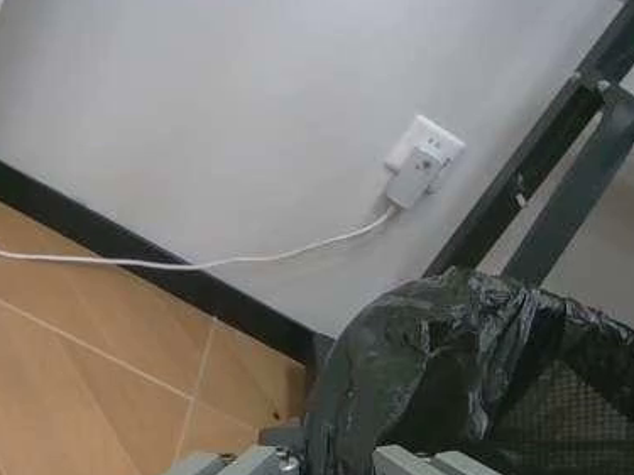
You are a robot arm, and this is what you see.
Operator: How far from the wall socket at x=421, y=158 is pixel x=63, y=300?
Robot: 53.7 cm
Operator: How far from pixel x=306, y=17 is pixel x=203, y=146?
Robot: 23.1 cm
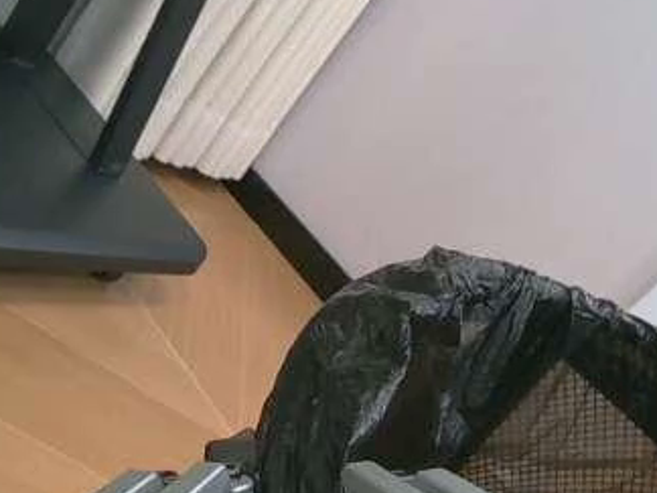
Operator: How far from pixel x=631, y=301 is pixel x=280, y=313?
Robot: 45.5 cm
Operator: How far from pixel x=207, y=343 is pixel x=455, y=130?
Robot: 50.6 cm
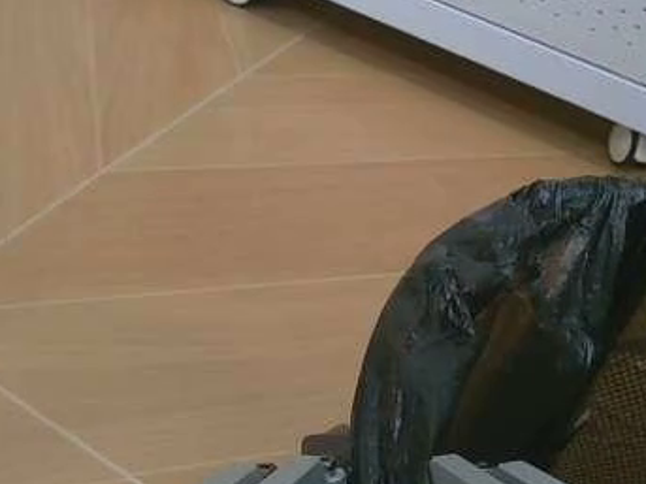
Operator: How far from pixel x=8, y=78 is pixel x=189, y=221?
Robot: 25.0 cm
Operator: How far from pixel x=112, y=279 is pixel x=189, y=53?
Robot: 31.0 cm
